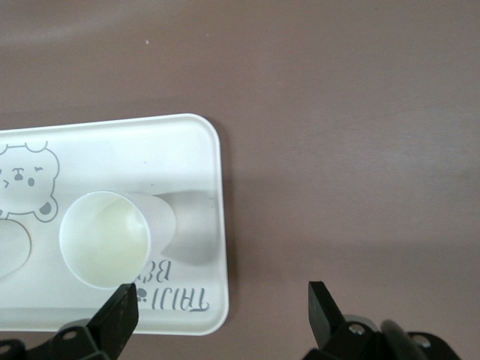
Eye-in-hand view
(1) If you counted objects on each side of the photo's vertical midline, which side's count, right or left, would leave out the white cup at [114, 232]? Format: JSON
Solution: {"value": "right"}
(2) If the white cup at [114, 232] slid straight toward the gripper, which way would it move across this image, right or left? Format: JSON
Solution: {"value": "right"}
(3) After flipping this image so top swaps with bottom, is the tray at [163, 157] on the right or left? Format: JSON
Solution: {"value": "left"}
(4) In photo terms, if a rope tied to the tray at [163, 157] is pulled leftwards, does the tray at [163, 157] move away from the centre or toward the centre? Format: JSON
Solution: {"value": "away from the centre"}
